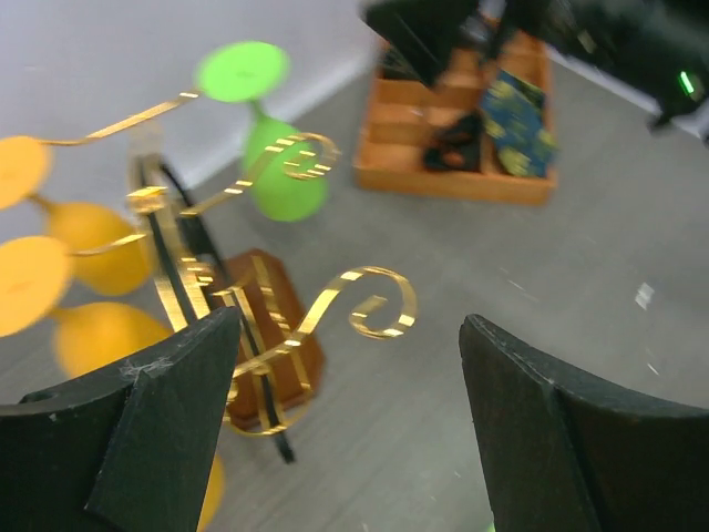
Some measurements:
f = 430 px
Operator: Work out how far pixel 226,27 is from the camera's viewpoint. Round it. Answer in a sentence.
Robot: The distance from the camera to pixel 226,27 is 0.56 m.
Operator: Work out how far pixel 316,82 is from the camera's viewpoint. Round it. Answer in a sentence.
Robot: The distance from the camera to pixel 316,82 is 0.72 m.
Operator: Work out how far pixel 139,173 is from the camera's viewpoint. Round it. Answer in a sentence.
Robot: The distance from the camera to pixel 139,173 is 0.29 m.
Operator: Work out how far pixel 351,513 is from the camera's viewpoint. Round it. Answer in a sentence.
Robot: The distance from the camera to pixel 351,513 is 0.44 m.
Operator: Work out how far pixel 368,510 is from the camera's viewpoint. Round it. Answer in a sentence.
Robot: The distance from the camera to pixel 368,510 is 0.44 m.
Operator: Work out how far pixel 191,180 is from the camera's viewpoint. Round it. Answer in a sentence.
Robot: The distance from the camera to pixel 191,180 is 0.66 m.
